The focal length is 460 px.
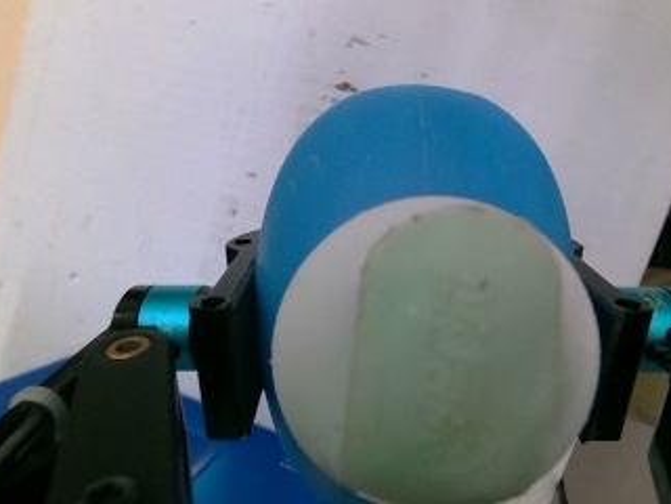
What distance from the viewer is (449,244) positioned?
0.062 metres

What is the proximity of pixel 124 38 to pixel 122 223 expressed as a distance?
0.143 metres

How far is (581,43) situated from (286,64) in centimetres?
20.6

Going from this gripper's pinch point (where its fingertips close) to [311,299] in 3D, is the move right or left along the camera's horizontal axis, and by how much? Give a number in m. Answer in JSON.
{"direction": "left", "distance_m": 0.019}

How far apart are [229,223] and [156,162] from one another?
7.6 centimetres

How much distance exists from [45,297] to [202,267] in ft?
0.469

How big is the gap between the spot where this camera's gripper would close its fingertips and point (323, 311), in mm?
49

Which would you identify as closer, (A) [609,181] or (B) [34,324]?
(A) [609,181]

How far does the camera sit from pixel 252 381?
3.61 inches

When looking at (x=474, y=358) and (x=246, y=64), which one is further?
(x=246, y=64)

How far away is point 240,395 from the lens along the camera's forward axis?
3.37 inches

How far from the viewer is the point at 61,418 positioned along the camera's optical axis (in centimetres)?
7.2

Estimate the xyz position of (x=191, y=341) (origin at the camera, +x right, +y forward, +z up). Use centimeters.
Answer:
(-2.5, 8.2, -1.6)

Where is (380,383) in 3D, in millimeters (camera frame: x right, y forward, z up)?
(6, 63, -18)

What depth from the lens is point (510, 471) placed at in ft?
0.206

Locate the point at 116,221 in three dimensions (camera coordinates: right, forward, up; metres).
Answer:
(-0.174, 0.372, 0.024)

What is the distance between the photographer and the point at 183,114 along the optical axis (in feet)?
1.163

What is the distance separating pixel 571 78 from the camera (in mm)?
301

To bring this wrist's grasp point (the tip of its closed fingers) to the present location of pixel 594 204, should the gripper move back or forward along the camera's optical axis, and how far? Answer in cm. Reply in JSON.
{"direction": "forward", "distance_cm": 19.1}

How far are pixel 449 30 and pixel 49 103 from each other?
1.042 feet

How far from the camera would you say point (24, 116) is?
38.0 centimetres

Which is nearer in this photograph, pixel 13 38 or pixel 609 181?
pixel 609 181

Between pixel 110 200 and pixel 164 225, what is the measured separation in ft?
0.166

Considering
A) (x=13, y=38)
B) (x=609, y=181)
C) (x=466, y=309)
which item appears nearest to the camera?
(x=466, y=309)

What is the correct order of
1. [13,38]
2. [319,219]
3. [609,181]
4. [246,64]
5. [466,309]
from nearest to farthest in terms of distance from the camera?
[466,309], [319,219], [609,181], [246,64], [13,38]

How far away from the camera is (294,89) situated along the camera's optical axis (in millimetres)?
337

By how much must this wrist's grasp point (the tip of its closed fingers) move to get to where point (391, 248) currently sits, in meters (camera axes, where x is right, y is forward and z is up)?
(-0.008, -0.050, 0.008)
